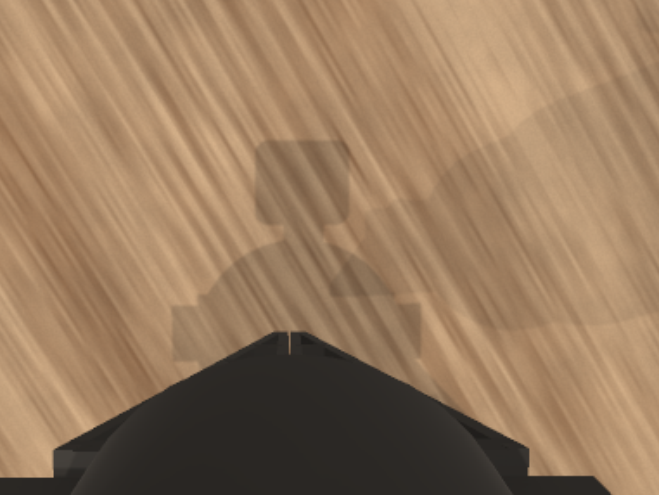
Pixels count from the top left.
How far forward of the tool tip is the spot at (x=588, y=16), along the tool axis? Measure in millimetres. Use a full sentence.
In the pointing direction, the distance still to close between the jaws and the spot at (x=588, y=16) is 36 mm.
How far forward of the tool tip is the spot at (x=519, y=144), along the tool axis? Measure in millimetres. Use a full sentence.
In the pointing direction, the distance still to close between the jaws and the spot at (x=519, y=144) is 36 mm.
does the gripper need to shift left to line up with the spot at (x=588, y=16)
No.
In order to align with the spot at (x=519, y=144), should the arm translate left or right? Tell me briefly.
The spot at (x=519, y=144) lies to the gripper's right.
